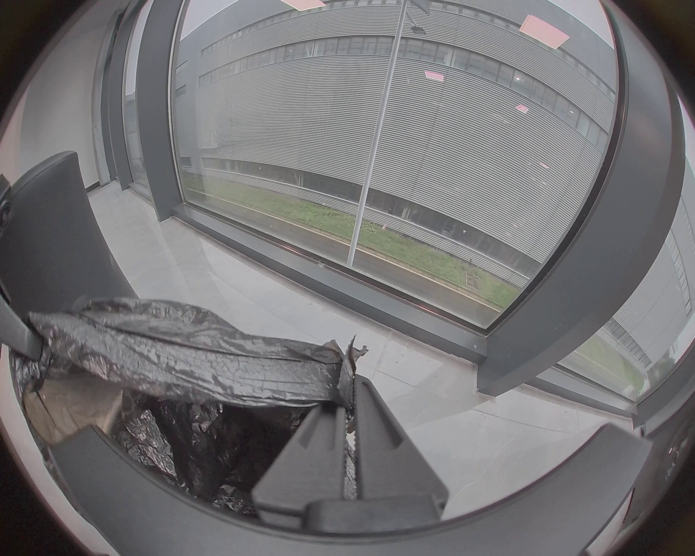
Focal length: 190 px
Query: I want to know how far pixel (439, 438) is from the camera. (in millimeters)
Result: 288
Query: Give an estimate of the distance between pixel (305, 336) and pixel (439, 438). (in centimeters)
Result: 37.5
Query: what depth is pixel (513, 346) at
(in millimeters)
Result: 315
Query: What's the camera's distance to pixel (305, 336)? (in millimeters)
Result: 423
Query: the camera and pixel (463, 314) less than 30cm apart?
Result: no
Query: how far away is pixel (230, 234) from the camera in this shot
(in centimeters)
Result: 57.5
